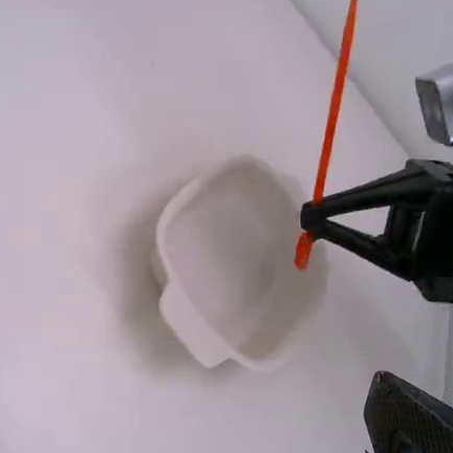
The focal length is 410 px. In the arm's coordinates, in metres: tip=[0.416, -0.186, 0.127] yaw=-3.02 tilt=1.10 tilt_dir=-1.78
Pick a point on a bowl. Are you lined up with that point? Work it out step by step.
Bowl: at (194, 328)
Where the gripper would land if it went straight down: (5, 452)
Error right in the picture: about 0.093 m
Error up in the picture: about 0.072 m
Picture right, in the arm's axes = (cos(yaw), sin(yaw)) = (cos(-3.02), sin(-3.02)) = (-0.993, -0.121)
Picture up, in the arm's axes = (-sin(yaw), cos(yaw)) = (0.121, -0.993)
Move = error right * picture right + error up * picture up = 0.093 * (-0.993, -0.121) + 0.072 * (0.121, -0.993) = (-0.084, -0.083) m
Goal = tip + move = (0.416, -0.186) + (-0.084, -0.083) = (0.332, -0.269) m
Length of the move = sqrt((-0.084)^2 + (-0.083)^2) = 0.118 m
Lined up (within 0.02 m)? 0.118 >= 0.02, so no
